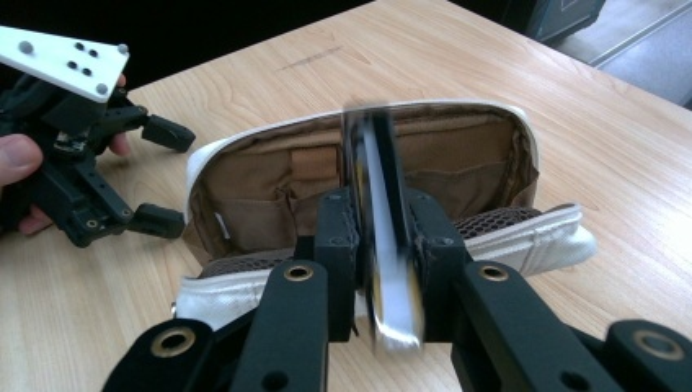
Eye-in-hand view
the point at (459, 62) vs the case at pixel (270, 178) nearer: the case at pixel (270, 178)
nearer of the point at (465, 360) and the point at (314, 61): the point at (465, 360)
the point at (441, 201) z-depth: 24.1 centimeters
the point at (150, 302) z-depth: 24.1 centimeters
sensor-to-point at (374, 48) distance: 43.4 centimeters
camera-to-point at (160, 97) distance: 38.4 centimeters
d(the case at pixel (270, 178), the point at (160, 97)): 25.3 centimeters
